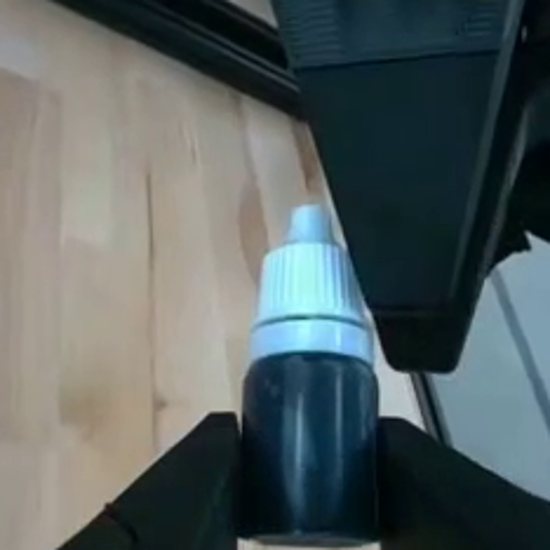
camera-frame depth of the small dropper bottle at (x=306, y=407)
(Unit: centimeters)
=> 9.8 cm
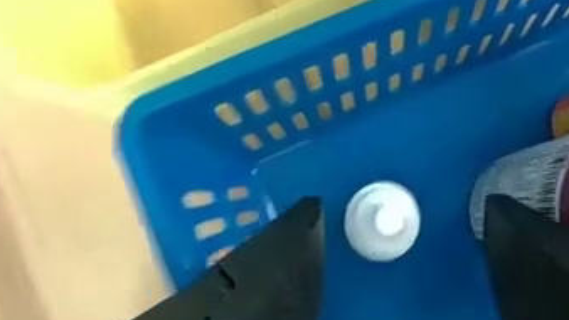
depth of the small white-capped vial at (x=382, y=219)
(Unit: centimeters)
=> 12.1 cm
